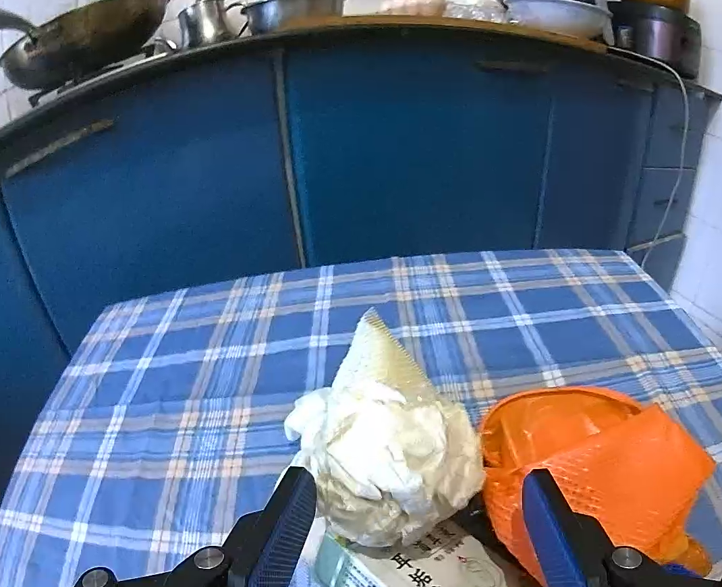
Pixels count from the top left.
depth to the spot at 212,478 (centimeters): 20.7
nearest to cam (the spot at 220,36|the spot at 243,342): spot at 243,342
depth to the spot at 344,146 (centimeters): 54.6
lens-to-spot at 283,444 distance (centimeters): 22.2
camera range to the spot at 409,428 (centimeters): 12.1
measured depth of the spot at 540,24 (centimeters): 61.6
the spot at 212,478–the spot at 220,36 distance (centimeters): 84.3
